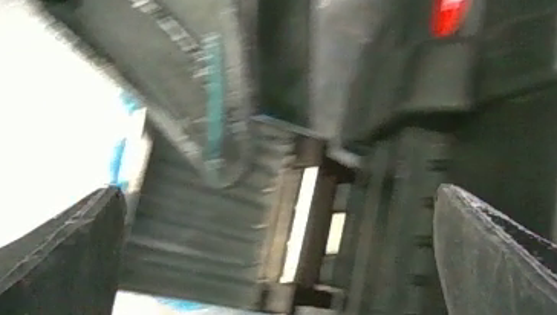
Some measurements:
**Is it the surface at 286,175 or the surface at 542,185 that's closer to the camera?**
surface at 542,185

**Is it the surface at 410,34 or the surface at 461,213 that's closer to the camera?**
surface at 461,213

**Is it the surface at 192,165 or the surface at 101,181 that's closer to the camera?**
surface at 192,165

